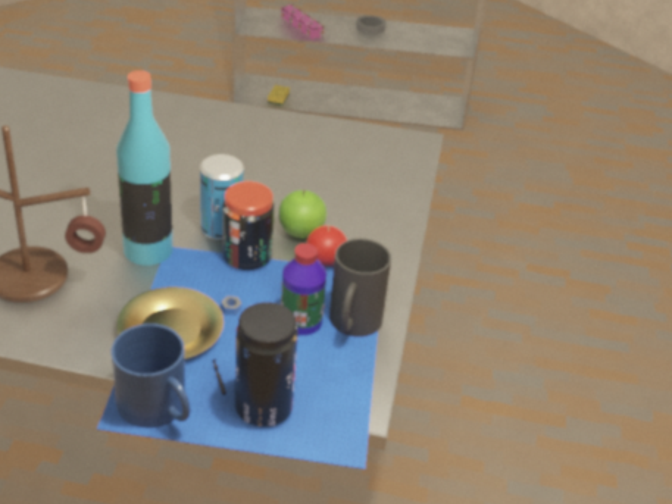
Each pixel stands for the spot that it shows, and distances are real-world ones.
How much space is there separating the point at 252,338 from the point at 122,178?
37.0 cm

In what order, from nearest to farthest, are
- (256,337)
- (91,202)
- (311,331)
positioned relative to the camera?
(256,337) < (311,331) < (91,202)

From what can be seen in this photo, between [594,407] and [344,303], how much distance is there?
1308 millimetres

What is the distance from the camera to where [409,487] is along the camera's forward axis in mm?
2167

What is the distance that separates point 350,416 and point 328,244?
292 mm

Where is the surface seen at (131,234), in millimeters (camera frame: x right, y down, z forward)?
(-301, -26, 1409)

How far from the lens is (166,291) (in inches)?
54.27

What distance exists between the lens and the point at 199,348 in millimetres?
1295

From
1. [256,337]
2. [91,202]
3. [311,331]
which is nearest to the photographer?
[256,337]

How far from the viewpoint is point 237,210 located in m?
1.380

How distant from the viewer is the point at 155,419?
119.2 centimetres

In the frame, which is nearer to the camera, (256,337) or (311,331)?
(256,337)

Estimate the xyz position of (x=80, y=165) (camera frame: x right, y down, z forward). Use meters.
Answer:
(-0.441, -0.149, 1.635)

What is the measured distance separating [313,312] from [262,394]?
189mm

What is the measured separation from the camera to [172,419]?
1.210 m

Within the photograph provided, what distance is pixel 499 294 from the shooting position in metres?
2.697

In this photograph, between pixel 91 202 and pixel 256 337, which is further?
pixel 91 202

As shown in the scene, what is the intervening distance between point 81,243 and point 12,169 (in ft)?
0.468

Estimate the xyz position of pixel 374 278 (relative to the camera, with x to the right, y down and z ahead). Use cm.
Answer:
(5.0, 3.5, 129.4)

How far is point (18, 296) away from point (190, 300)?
0.245 metres

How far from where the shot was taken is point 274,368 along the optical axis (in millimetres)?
1147

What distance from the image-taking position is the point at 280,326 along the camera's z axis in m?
1.141
